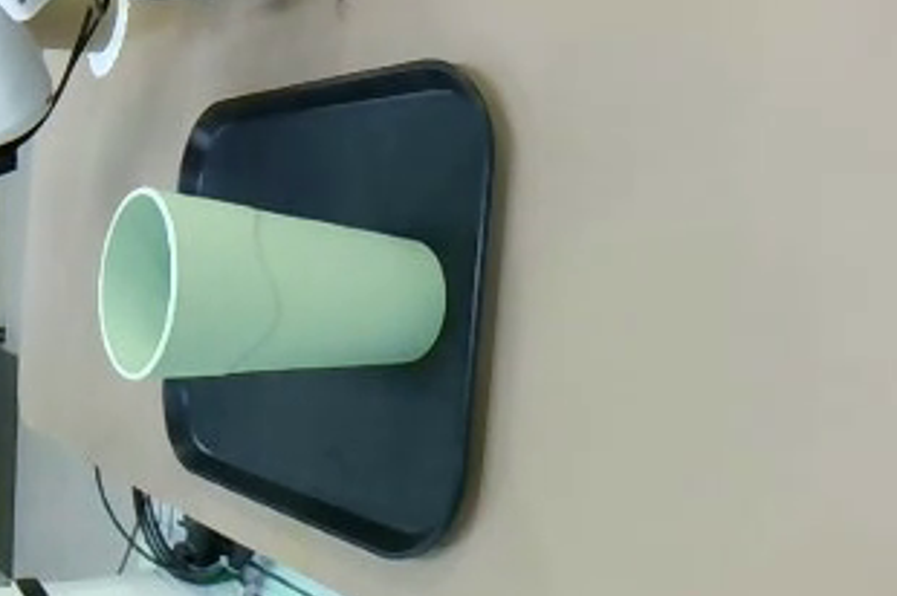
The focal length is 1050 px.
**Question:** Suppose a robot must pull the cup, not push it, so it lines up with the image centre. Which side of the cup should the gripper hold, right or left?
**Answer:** Right

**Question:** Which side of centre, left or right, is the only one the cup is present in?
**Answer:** Left

